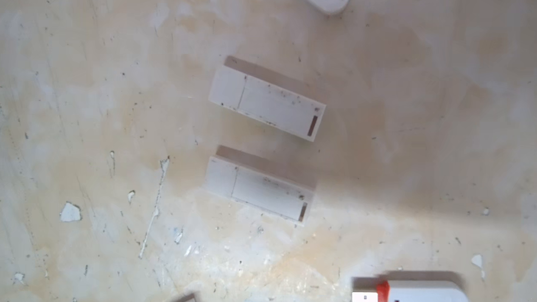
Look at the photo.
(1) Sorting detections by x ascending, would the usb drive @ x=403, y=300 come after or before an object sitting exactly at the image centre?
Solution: After
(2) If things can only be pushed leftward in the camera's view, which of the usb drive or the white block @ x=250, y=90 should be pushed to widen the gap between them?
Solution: The white block
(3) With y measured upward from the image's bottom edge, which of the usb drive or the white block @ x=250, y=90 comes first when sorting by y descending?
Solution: The white block
